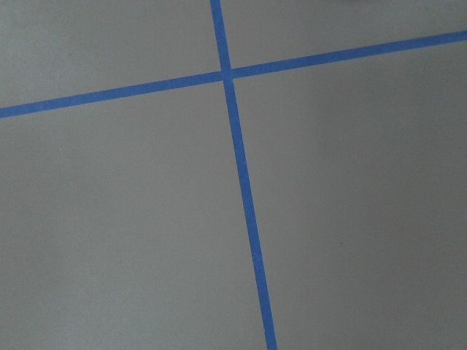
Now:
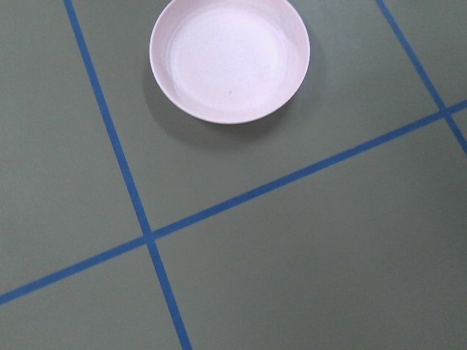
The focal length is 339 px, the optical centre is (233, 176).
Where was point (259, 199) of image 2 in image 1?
[364, 60]
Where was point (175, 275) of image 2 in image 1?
[248, 123]
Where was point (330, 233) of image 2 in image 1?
[435, 120]
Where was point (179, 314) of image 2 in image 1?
[243, 165]
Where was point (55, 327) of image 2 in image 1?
[110, 145]
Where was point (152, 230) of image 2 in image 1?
[233, 67]
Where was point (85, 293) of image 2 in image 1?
[147, 118]
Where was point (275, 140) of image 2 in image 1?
out of view
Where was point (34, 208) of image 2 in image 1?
[103, 10]
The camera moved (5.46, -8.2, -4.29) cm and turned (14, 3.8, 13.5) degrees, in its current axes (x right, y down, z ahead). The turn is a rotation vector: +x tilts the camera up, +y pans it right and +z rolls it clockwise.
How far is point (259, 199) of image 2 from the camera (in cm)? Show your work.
Match in image 1: (364, 60)
Lens distortion: small
Corrected for the turn = (364, 60) rotated by (-14, -3.8, -13.5) degrees = (313, 125)
Disparity in y = 125 - 199 = -74 px
Pixels from centre = 125 - 176 = -51 px
Depth = (focal length * move down - pixels from centre * move ahead) / disparity = (339 * (-8.2) - (-51) * (-4.29)) / (-74) = (-2779.8 - 218.79) / (-74) = -2998.59 / (-74) = 40.5 cm
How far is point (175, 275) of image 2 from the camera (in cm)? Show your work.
Match in image 1: (248, 123)
Lens distortion: small
Corrected for the turn = (248, 123) rotated by (-14, -3.8, -13.5) degrees = (223, 206)
Disparity in y = 206 - 275 = -69 px
Pixels from centre = 206 - 176 = 30 px
Depth = (focal length * move down - pixels from centre * move ahead) / disparity = (339 * (-8.2) - 30 * (-4.29)) / (-69) = (-2779.8 - (-128.7)) / (-69) = -2651.1 / (-69) = 38.4 cm
